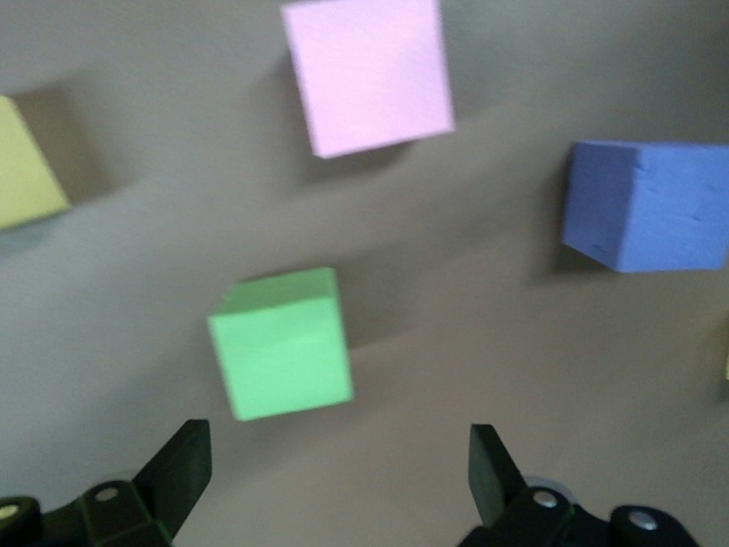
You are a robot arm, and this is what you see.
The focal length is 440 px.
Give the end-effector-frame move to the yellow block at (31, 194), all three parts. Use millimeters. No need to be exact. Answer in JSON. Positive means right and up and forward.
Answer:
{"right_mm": -158, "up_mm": 99, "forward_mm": 62}
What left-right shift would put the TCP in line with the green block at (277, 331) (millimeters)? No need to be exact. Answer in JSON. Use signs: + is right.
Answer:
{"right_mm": -34}
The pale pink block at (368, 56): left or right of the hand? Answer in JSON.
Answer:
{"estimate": "right"}
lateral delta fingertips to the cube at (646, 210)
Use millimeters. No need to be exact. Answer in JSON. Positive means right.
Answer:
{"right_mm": 149}
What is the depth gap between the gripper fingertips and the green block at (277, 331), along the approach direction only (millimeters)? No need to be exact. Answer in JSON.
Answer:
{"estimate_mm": 57}
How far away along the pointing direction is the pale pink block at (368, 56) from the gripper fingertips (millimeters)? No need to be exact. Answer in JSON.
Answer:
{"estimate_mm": 30}
